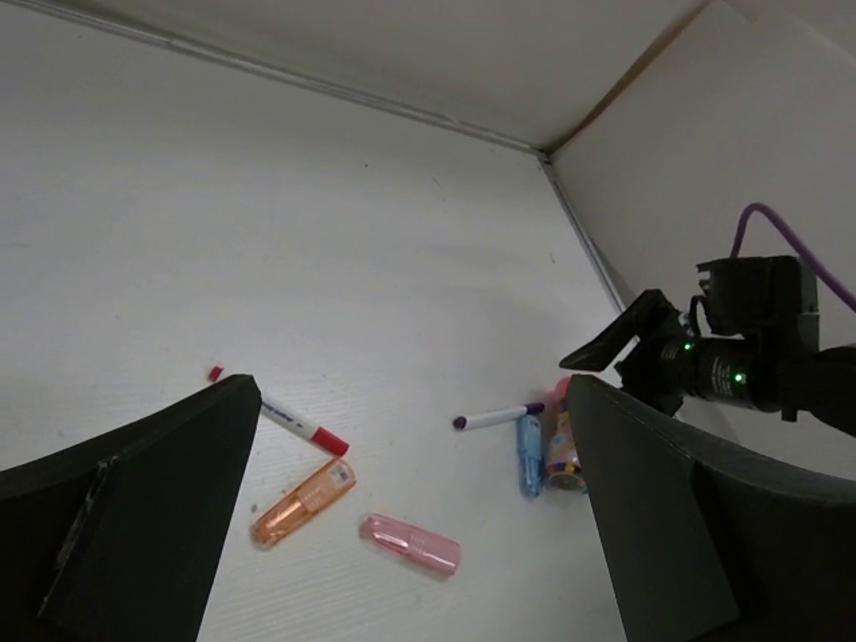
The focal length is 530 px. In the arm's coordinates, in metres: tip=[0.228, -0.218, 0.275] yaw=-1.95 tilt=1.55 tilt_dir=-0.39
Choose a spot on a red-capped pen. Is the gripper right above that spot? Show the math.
Red-capped pen: pixel (288, 419)
Where the gripper would land: (204, 575)
Offset right in the picture ≈ 0.033 m
Offset up in the picture ≈ 0.117 m
Picture right, in the arm's axes = (cos(yaw), sin(yaw)) = (cos(-1.95), sin(-1.95)) = (-0.370, -0.929)
Picture up, in the arm's axes = (-sin(yaw), cos(yaw)) = (0.929, -0.370)
Move = offset right * picture right + offset up * picture up = 0.033 * (-0.370, -0.929) + 0.117 * (0.929, -0.370) = (0.096, -0.074) m
New position = tip + move = (0.228, -0.218) + (0.096, -0.074) = (0.324, -0.292) m
Distance to move = sqrt(0.096^2 + (-0.074)^2) = 0.121 m
Lined up (within 0.02 m)? 0.121 >= 0.02, so no
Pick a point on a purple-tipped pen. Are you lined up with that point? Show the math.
Purple-tipped pen: pixel (499, 417)
Where the gripper would land: (204, 575)
Offset right in the picture ≈ 0.246 m
Offset up in the picture ≈ 0.175 m
Picture right, in the arm's axes = (cos(yaw), sin(yaw)) = (cos(-1.95), sin(-1.95)) = (-0.370, -0.929)
Picture up, in the arm's axes = (-sin(yaw), cos(yaw)) = (0.929, -0.370)
Move = offset right * picture right + offset up * picture up = 0.246 * (-0.370, -0.929) + 0.175 * (0.929, -0.370) = (0.072, -0.293) m
New position = tip + move = (0.228, -0.218) + (0.072, -0.293) = (0.300, -0.511) m
Distance to move = sqrt(0.072^2 + (-0.293)^2) = 0.302 m
Lined up (within 0.02 m)? 0.302 >= 0.02, so no
